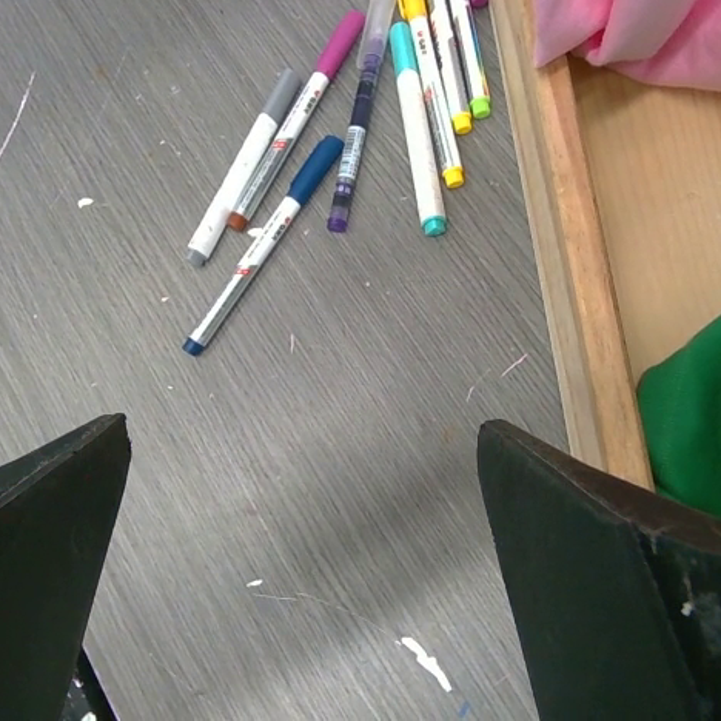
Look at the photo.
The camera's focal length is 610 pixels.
Measured from the fingertips, the small blue pen cap near (401, 39) is 11 inches away.
To reach the dark blue pen cap near (325, 154), the hand has to go right.
Moving straight along its axis, the tool tip reaches the level of the dark blue pen cap near (325, 154) after 8 inches.
